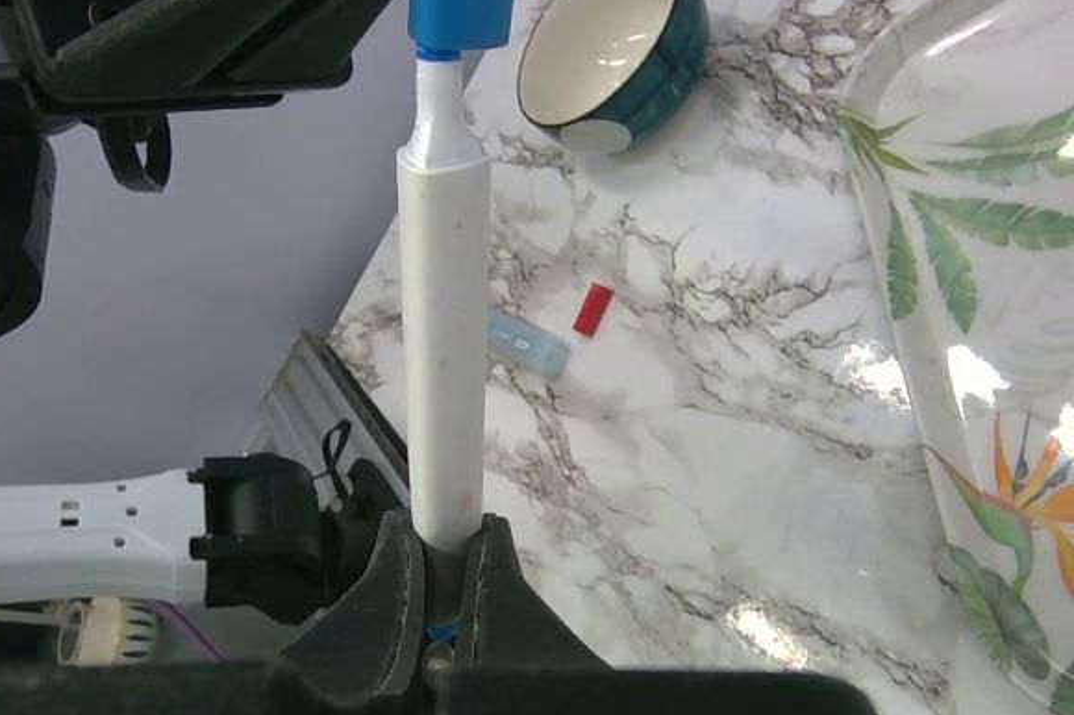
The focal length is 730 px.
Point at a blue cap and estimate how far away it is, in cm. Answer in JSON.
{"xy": [447, 19], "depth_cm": 7.9}
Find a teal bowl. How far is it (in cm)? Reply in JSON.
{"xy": [611, 65], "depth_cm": 44.4}
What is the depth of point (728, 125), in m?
0.403
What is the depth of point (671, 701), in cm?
3.3
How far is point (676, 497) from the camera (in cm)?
36.7
